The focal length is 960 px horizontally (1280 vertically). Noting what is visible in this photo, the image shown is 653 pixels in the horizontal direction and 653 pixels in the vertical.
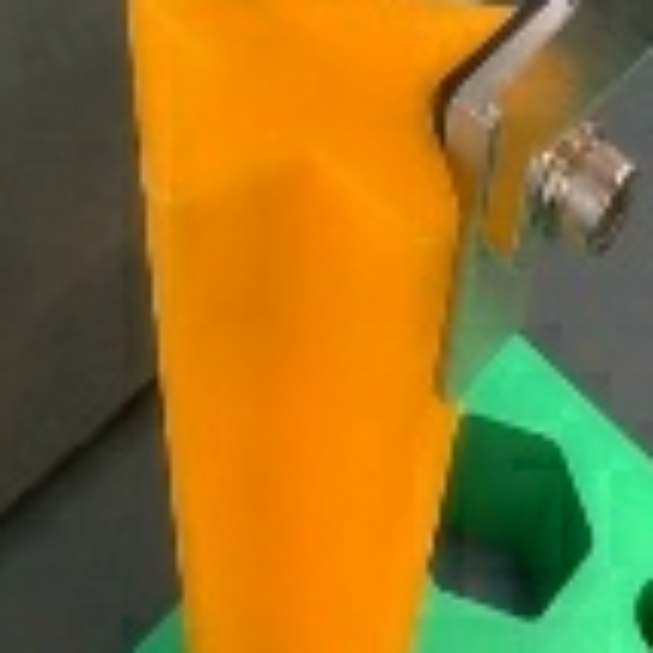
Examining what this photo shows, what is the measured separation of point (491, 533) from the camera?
31.6cm

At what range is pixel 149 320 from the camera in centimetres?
34.5

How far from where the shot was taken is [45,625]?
29.8cm

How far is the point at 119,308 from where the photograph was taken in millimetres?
338

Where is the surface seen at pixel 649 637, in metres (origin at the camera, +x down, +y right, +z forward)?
(0.068, 0.093, 0.274)

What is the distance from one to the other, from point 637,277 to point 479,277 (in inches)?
11.73

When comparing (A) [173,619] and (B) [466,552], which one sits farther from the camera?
(B) [466,552]

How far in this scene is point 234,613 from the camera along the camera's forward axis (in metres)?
0.16

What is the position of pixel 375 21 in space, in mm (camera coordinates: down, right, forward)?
(-30, 6, 128)

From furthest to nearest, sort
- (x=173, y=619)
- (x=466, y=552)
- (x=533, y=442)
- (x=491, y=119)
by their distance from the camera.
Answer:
(x=466, y=552) > (x=533, y=442) > (x=173, y=619) > (x=491, y=119)

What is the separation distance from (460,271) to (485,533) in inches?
8.47

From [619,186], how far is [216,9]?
0.05m

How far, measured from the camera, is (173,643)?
244 millimetres

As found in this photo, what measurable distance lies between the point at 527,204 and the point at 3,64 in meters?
0.25

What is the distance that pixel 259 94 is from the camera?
11.8 centimetres

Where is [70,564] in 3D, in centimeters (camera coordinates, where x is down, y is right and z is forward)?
(5.9, -8.5, 31.0)

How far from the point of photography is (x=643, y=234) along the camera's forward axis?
405 millimetres

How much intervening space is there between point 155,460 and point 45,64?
0.11m

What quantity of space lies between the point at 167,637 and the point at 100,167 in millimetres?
141

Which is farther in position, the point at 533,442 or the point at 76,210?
the point at 76,210

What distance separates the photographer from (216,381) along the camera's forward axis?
128 millimetres

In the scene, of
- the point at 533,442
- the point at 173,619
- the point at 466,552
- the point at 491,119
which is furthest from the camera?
the point at 466,552
